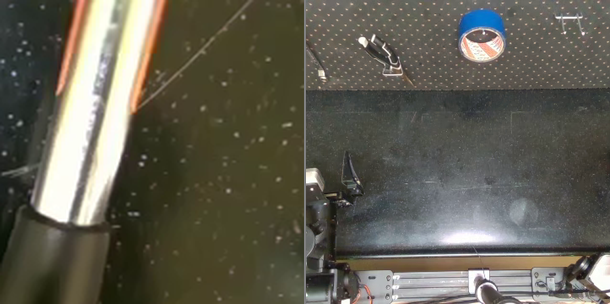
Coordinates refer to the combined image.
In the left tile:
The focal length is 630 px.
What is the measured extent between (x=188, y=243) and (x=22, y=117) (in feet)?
0.102

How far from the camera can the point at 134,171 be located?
0.092m

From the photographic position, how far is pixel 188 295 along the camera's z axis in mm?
97

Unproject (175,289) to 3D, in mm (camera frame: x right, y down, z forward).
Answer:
(3, 21, 97)

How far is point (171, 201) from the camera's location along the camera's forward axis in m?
0.094

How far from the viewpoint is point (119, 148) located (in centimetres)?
8.6

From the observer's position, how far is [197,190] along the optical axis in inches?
3.75

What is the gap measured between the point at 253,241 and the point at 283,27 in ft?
0.100

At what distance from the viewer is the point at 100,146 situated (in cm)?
8.4

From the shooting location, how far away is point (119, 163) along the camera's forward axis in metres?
0.087

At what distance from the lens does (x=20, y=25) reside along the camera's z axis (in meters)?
0.085

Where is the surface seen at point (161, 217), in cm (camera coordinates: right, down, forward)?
(0.1, 1.0, 9.4)

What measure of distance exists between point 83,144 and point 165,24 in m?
0.021

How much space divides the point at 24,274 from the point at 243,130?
3.8cm
